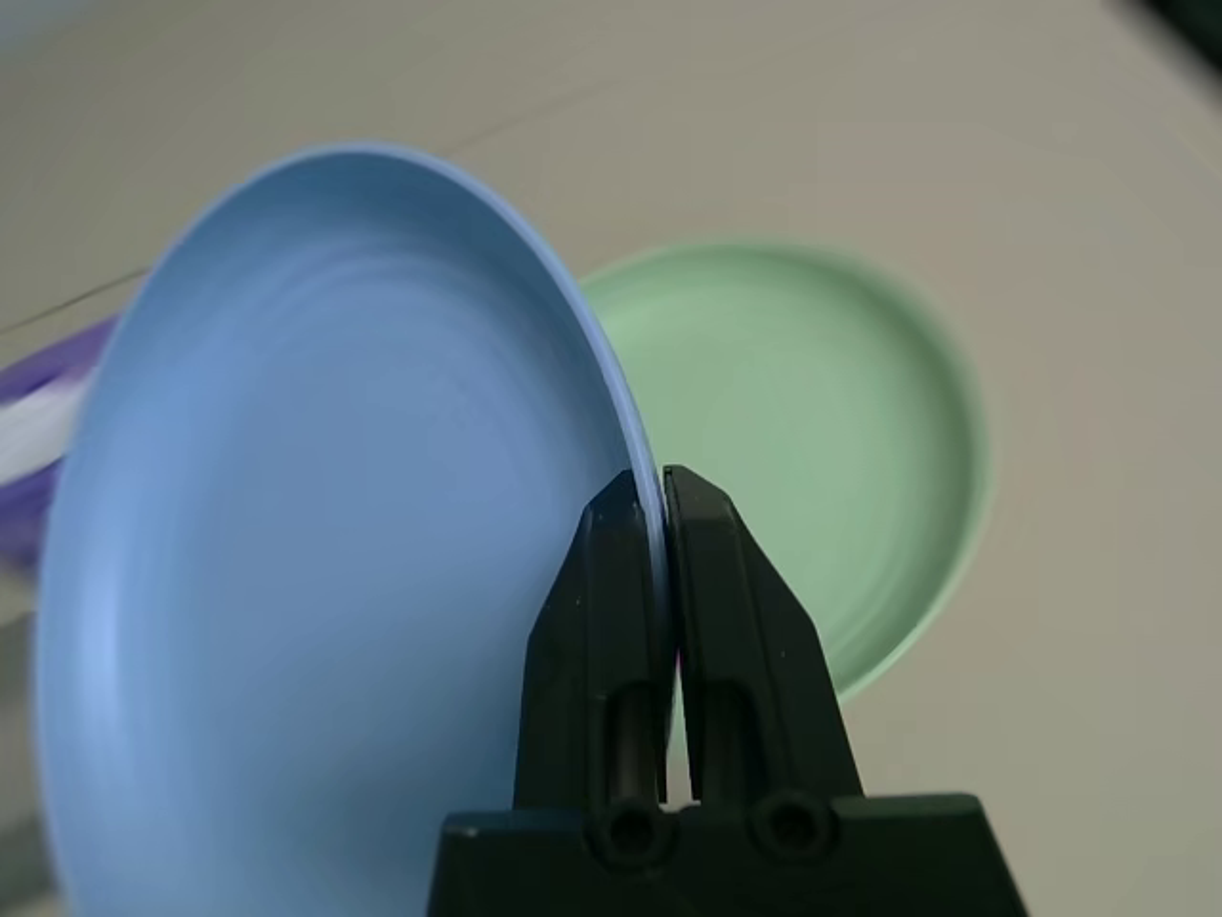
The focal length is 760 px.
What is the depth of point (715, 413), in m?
0.273
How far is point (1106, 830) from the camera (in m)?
0.201
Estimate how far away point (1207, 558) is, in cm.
21.4
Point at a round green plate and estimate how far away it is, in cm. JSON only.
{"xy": [823, 440], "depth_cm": 25.8}
